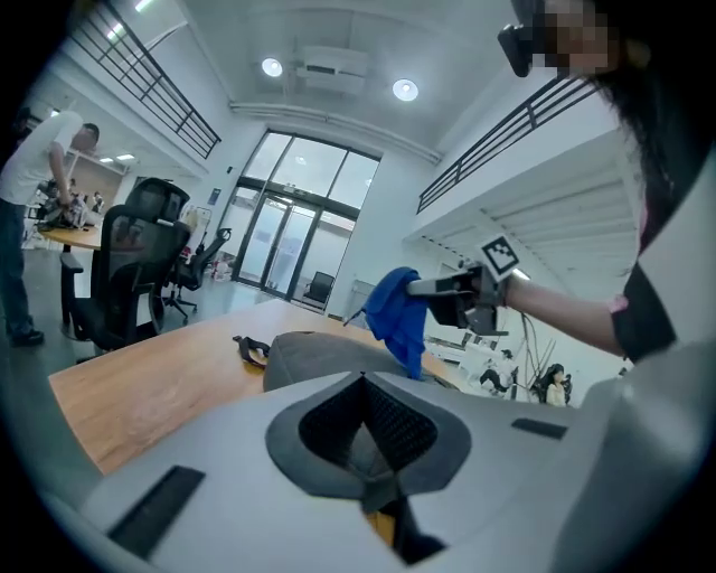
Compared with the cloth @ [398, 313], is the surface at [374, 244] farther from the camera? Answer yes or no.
Yes
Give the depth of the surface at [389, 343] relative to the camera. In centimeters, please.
28.0cm
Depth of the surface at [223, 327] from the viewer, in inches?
16.6in
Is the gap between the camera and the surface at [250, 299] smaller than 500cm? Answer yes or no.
Yes
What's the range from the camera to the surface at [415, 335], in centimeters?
26.6cm
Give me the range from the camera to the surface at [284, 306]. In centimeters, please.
90.2cm
